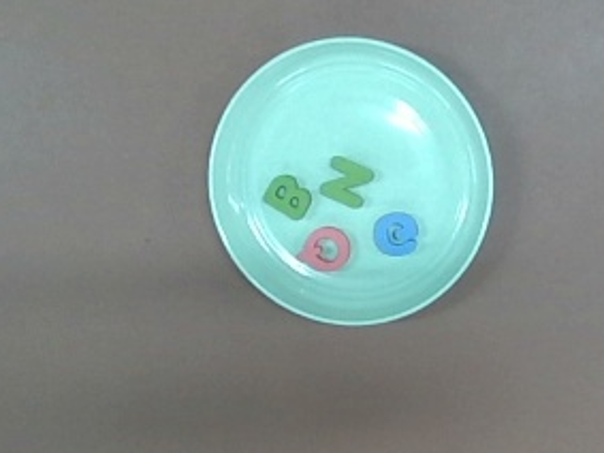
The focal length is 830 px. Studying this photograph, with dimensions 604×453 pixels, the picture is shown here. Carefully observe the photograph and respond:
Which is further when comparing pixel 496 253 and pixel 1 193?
pixel 1 193

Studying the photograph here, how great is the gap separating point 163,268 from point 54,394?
136 mm

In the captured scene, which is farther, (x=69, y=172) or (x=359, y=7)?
(x=69, y=172)

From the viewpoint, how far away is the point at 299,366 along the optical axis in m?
0.630

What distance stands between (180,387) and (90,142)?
7.58 inches

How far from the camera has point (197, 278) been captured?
25.17 inches

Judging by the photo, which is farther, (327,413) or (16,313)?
(16,313)

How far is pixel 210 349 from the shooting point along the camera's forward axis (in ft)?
2.112

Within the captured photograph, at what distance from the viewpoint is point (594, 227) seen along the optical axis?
1.877 ft

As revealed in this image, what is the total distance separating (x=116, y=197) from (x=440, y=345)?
262mm

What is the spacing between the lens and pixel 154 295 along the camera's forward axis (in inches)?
25.51

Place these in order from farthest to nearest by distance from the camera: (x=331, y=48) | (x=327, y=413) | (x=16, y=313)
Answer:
(x=16, y=313), (x=327, y=413), (x=331, y=48)

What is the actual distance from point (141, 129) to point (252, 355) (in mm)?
183

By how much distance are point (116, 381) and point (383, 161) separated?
10.54 inches

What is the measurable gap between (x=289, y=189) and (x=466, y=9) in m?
0.177

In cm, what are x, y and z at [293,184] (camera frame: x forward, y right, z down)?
(61.1, -0.4, -2.9)

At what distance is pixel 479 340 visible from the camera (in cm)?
59.8

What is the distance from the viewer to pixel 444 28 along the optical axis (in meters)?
0.582

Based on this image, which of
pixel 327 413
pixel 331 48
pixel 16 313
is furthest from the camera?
pixel 16 313

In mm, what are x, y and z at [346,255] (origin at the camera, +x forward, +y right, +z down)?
(607, 34, 21)

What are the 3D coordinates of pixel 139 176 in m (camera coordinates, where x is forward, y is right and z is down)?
(0.640, -0.115, -0.035)

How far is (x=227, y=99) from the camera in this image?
2.034 ft

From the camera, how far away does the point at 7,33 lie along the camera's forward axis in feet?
2.127
